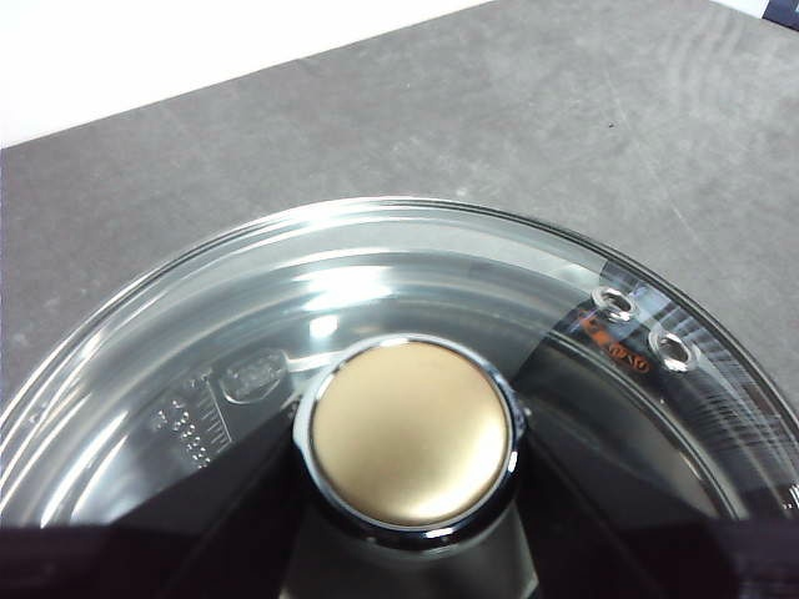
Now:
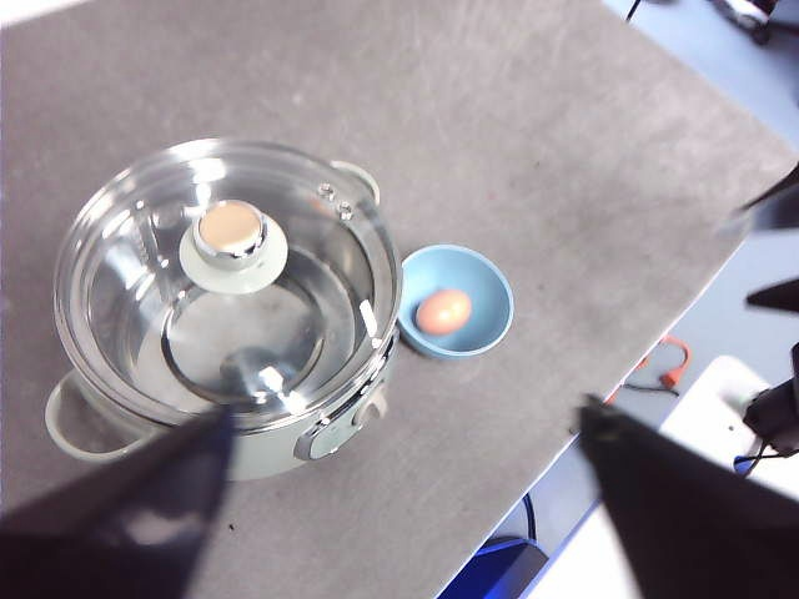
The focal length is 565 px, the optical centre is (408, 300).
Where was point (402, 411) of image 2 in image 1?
out of view
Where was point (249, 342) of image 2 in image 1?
out of view
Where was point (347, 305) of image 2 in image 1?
hidden
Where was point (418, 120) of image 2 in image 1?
[648, 214]
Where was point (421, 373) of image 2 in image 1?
out of view
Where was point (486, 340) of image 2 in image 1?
out of view
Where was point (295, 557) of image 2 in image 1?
out of view
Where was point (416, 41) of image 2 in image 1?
[619, 116]
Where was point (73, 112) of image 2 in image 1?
[150, 220]
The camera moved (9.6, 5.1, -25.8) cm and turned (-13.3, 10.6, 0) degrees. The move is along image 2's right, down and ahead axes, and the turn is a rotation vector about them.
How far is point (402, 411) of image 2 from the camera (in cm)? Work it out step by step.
In image 1: out of view, so can't triangulate
Depth by eye ≈ 53.0 cm
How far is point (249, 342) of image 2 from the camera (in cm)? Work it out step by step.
In image 1: out of view, so can't triangulate
Depth by eye ≈ 50.7 cm
